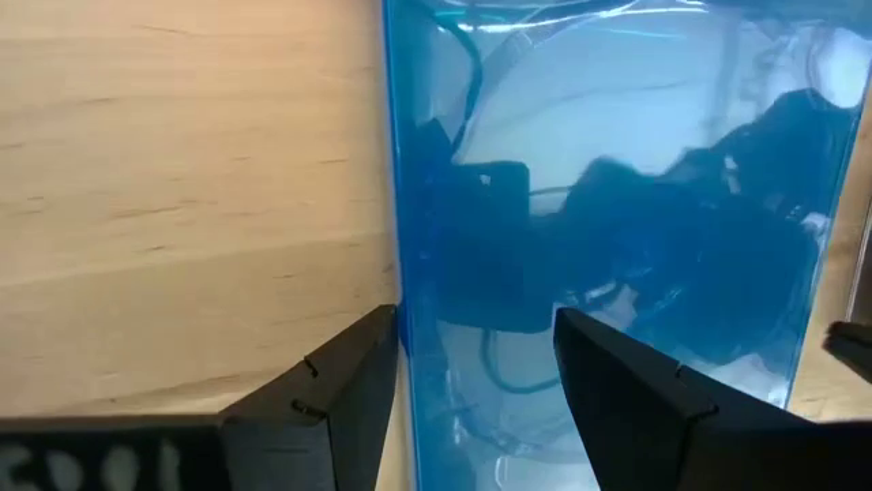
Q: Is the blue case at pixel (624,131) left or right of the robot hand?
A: right
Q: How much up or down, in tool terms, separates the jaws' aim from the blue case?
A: 4.5 centimeters up
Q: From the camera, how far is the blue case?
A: 11.3 centimeters
